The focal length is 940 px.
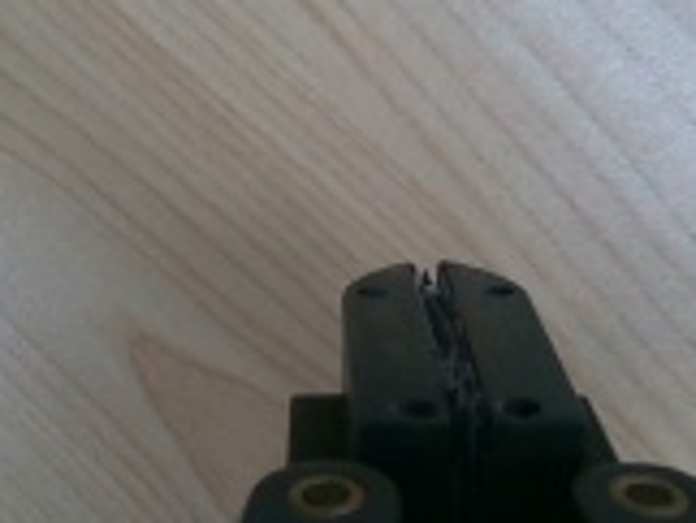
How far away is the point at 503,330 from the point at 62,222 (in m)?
0.083

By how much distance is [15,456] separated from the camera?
15.4 centimetres

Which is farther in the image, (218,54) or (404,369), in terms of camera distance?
(218,54)

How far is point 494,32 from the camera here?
142mm

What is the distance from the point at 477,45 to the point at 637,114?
0.026m

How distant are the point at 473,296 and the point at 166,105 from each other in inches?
2.52

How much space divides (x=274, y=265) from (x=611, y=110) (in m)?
0.056

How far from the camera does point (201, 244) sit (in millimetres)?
149

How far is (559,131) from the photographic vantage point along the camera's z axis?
142mm

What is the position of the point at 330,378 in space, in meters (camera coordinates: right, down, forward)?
(-0.003, 0.019, 0.148)

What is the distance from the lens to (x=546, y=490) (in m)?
0.081

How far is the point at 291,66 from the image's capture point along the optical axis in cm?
14.5

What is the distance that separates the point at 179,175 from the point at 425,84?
41 millimetres

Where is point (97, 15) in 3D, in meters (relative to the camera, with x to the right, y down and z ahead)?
(-0.039, -0.038, 0.148)

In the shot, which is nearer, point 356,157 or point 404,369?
point 404,369

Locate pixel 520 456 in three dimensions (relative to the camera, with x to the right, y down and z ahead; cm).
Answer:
(1.5, 1.7, 8.0)

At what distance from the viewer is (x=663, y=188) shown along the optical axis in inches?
5.55

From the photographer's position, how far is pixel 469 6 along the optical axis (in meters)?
0.142

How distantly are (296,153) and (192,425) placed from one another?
0.153 feet

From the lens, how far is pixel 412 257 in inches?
5.73
